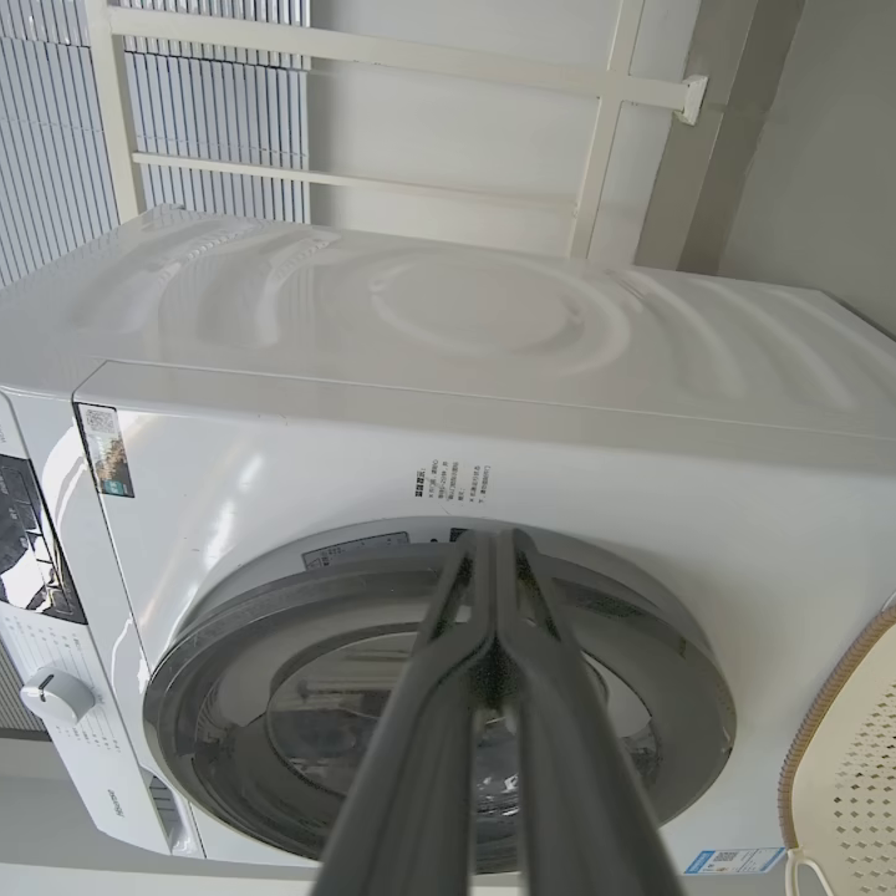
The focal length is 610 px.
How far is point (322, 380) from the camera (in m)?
0.409
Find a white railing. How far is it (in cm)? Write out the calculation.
Location: (479, 70)
Edge pixels: (103, 128), (615, 128)
Size in pixels = 615 - 103 = 512 px
Physical size ~ 84.9 cm
Depth = focal length * physical size / size in pixels = 610 * 84.9 / 512 = 101.2 cm
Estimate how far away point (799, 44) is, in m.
0.816
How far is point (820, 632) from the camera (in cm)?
48.1
